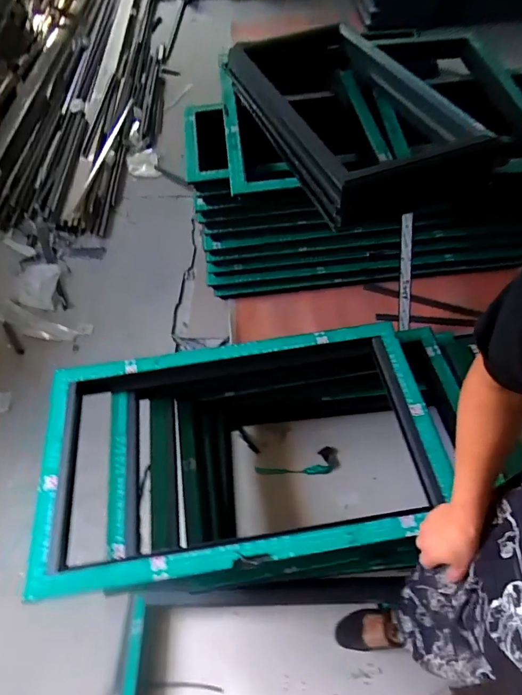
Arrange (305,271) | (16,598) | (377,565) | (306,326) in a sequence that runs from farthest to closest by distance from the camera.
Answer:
(306,326) > (305,271) > (16,598) > (377,565)

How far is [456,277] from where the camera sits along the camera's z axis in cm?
187.6

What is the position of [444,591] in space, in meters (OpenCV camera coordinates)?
(0.282, 0.376, 0.651)

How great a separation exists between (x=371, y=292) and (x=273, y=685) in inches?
58.83

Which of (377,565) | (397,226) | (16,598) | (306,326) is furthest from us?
(306,326)

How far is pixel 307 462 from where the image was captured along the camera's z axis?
4.938ft

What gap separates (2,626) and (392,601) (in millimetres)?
1188

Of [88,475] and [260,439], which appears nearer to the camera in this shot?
[88,475]

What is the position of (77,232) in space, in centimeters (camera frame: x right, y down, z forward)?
(-101.1, -63.2, 233.6)

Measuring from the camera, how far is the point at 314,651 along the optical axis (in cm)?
119.8

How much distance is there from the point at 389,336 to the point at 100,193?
83.83 inches

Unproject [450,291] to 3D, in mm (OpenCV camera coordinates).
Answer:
(852, -250, 1926)

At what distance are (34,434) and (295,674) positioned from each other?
4.261 feet

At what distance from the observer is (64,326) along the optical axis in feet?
6.503

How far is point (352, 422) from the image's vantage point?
1.570 meters

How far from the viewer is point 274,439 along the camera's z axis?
1568 mm

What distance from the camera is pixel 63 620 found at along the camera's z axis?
4.294 feet

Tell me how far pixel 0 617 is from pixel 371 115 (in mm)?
1898

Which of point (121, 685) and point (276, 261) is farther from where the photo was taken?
point (276, 261)

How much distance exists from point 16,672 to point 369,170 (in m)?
1.690

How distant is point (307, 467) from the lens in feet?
4.905

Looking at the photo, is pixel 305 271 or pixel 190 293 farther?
pixel 190 293

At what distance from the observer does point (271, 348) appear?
124.7 centimetres
